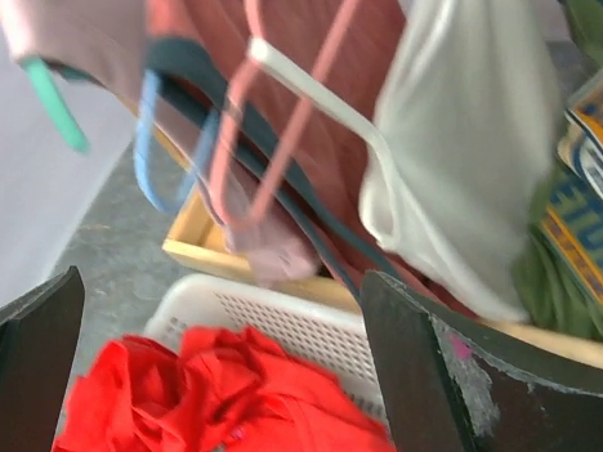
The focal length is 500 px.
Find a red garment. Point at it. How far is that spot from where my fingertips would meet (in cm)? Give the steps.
Where the fingertips would meet: pixel (221, 285), depth ≈ 14.9 cm
Red garment: pixel (232, 432), depth ≈ 48.0 cm
Forward = object depth − fingertip depth = 48.0 − 14.9 = 33.1 cm
Right of the fingertips ≈ 0.6 cm
Down from the fingertips ≈ 18.7 cm
Total distance = √(forward² + right² + down²) = √(33.1² + 0.6² + 18.7²) = 38.0 cm
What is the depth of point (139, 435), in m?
0.447
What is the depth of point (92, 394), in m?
0.461
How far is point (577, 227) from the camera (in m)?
0.384
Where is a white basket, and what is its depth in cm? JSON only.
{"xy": [315, 332], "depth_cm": 47.2}
